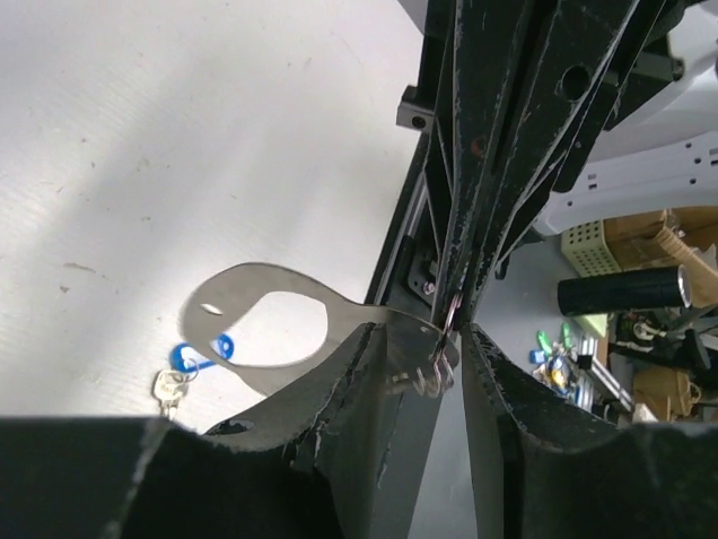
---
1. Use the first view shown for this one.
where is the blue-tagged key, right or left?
Left.
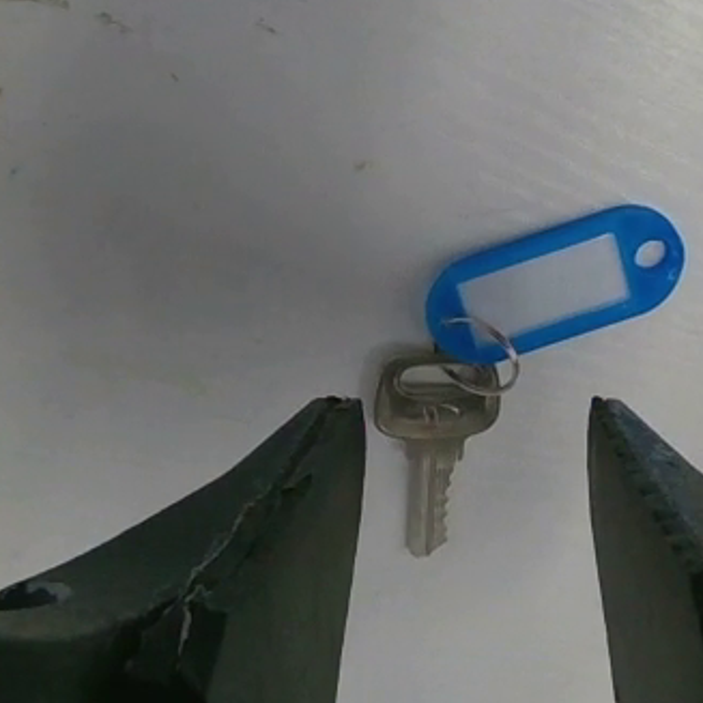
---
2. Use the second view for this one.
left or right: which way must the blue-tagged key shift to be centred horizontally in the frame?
Left.
